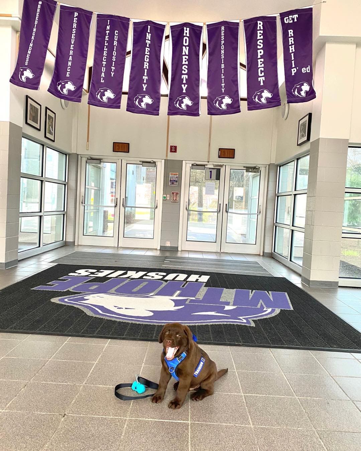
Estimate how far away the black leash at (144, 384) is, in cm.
184.7
